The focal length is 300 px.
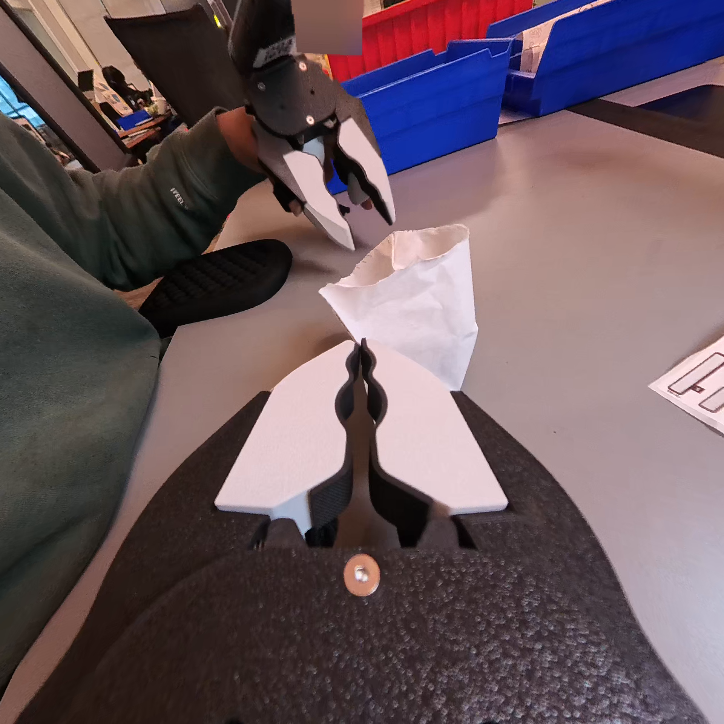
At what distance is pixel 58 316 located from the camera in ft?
0.70

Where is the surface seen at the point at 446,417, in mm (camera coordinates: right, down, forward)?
(24, 16, 86)

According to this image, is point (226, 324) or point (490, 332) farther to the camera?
point (226, 324)

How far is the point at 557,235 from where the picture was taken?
10.61 inches

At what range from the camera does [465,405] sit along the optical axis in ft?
0.30

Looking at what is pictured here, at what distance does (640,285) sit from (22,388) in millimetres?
400

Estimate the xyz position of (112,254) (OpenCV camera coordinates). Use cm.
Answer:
(-28.5, -12.3, 34.8)

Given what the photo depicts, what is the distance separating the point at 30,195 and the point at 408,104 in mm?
420

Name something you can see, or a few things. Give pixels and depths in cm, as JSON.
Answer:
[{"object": "red ribbed bin", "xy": [431, 27], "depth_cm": 57.3}]

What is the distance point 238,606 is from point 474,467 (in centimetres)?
5.4

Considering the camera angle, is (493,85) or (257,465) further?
(493,85)

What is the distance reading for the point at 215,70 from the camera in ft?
3.21

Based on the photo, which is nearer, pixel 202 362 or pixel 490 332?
pixel 490 332

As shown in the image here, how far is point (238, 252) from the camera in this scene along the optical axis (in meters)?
0.38

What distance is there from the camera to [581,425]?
0.527 feet

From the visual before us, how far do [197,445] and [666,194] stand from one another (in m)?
0.44

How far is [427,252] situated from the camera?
0.481 ft

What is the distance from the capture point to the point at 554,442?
0.16 m
